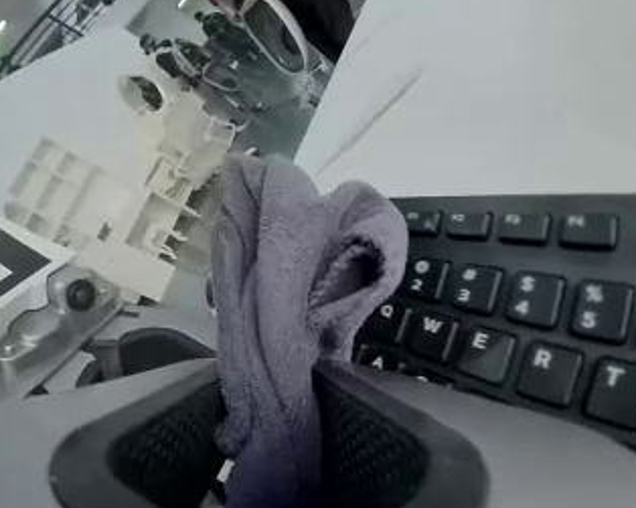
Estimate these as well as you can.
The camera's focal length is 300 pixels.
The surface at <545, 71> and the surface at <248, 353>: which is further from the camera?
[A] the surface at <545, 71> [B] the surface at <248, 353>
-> A
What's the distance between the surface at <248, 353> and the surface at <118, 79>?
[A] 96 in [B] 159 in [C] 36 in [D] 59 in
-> B
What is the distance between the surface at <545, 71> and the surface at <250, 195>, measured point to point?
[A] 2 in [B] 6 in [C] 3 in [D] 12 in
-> B
